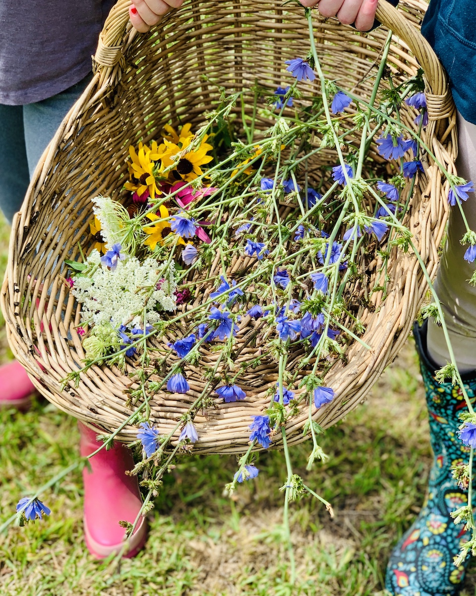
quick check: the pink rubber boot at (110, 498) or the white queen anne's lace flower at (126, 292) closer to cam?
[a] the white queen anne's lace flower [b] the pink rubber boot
[a]
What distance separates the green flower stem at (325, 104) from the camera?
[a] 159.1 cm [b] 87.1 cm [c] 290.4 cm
[b]
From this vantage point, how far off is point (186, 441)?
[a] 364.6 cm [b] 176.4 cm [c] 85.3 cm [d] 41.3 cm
[c]
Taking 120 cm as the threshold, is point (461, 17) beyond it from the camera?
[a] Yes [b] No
[b]
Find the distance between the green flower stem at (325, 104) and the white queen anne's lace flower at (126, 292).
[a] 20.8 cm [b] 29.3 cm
[b]
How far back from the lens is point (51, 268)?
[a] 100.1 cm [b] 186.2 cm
[a]
